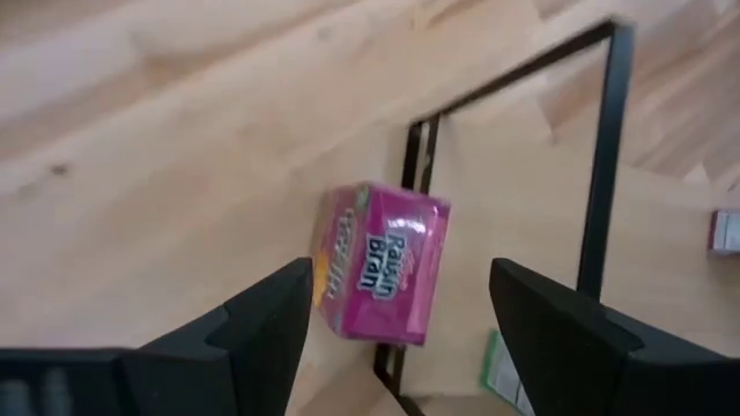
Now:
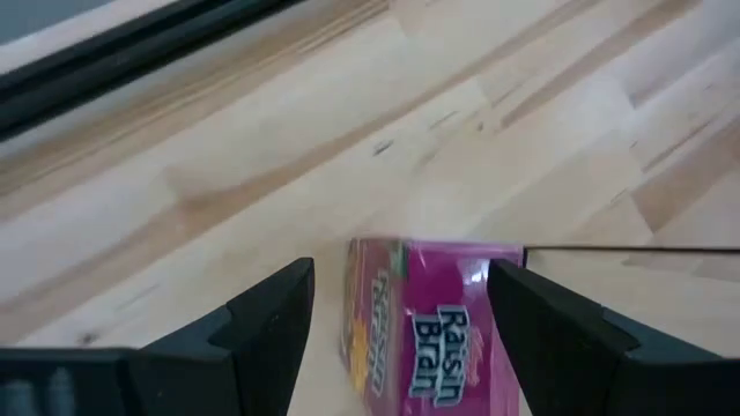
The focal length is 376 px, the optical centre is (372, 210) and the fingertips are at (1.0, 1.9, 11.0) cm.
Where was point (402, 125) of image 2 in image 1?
[344, 14]
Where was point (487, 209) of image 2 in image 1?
[414, 95]
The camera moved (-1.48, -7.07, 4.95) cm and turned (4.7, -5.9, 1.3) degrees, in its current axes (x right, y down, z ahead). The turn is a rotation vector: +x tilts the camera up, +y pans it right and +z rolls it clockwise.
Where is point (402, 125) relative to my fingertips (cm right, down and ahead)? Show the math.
Match in image 1: (344, 14)
Lens distortion: small
With the camera's turn undone = (344, 14) rotated by (-4.7, 5.9, -1.3) degrees = (379, 52)
Disparity in y = 52 − 125 = -73 px
Pixels from centre = 52 − 210 = -158 px
Depth = (focal length × move down − pixels from centre × move ahead) ÷ disparity = (376 × (-7.07) − (-158) × 4.95) ÷ (-73) = (-2658.32 − (-782.1)) ÷ (-73) = -1876.22 ÷ (-73) = 25.7 cm
Right of the camera = (x − centre x) × depth ÷ focal length = (402 − 372) × 25.7 ÷ 376 = 2.1 cm
Down from the camera = (y − centre y) × depth ÷ focal length = (125 − 210) × 25.7 ÷ 376 = -5.8 cm
From the fingertips = (right, down, depth) − fingertips = (2.1, -5.8, 25.7) − (1.0, 1.9, 11.0) = (1.1, -7.7, 14.7) cm
Between the fingers? no
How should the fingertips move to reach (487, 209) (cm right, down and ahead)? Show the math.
Match in image 1: (414, 95)
Lens distortion: small
With the camera's turn undone = (414, 95) rotated by (-4.7, 5.9, -1.3) degrees = (450, 125)
Disparity in y = 125 − 209 = -84 px
Pixels from centre = 125 − 210 = -85 px
Depth = (focal length × move down − pixels from centre × move ahead) ÷ disparity = (376 × (-7.07) − (-85) × 4.95) ÷ (-84) = (-2658.32 − (-420.75)) ÷ (-84) = -2237.57 ÷ (-84) = 26.6 cm
Right of the camera = (x − centre x) × depth ÷ focal length = (487 − 372) × 26.6 ÷ 376 = 8.1 cm
Down from the camera = (y − centre y) × depth ÷ focal length = (209 − 210) × 26.6 ÷ 376 = -0.1 cm
From the fingertips = (right, down, depth) − fingertips = (8.1, -0.1, 26.6) − (1.0, 1.9, 11.0) = (7.1, -2.0, 15.6) cm
Between the fingers? no
